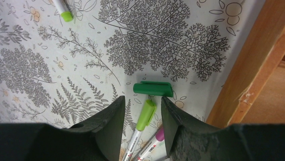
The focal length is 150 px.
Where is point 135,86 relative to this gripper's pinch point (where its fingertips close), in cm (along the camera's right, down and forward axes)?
(-0.8, -1.3, 0.8)

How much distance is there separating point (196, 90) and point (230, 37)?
0.05 m

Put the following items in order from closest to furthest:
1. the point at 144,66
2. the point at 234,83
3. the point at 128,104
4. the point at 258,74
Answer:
the point at 258,74 < the point at 234,83 < the point at 144,66 < the point at 128,104

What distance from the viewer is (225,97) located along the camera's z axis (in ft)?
0.38

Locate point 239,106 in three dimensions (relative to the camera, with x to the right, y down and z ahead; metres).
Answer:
(0.058, 0.015, 0.088)

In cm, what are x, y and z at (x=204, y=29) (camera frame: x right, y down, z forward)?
(5.1, -4.5, 12.2)

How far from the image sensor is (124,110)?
0.457 feet

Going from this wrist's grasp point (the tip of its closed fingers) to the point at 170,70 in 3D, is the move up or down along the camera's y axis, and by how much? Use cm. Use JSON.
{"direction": "up", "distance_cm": 2.9}

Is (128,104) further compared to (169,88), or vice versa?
(128,104)

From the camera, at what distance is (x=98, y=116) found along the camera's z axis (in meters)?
0.09

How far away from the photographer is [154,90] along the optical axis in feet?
0.49

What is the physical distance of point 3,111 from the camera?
1.018 ft

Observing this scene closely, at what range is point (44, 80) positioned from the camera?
0.22 metres

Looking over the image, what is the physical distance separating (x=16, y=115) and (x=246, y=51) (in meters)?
0.40

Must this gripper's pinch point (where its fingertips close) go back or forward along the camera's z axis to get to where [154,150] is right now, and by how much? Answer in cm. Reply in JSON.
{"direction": "forward", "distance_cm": 4.4}

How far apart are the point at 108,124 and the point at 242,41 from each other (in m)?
0.12

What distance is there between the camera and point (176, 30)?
0.426ft

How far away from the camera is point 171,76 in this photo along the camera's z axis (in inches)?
5.78

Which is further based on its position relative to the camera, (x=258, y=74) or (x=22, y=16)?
(x=22, y=16)

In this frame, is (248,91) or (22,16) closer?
(248,91)

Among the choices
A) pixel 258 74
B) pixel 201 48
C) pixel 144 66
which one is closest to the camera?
pixel 258 74

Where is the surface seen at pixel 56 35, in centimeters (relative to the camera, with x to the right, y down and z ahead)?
(-11.1, -5.9, 18.2)

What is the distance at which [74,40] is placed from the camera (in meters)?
0.17

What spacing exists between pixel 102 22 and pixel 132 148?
160 mm

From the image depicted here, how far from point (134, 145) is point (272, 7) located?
189mm

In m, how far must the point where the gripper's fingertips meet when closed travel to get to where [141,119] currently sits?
0.03

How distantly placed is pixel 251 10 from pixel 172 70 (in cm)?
7.6
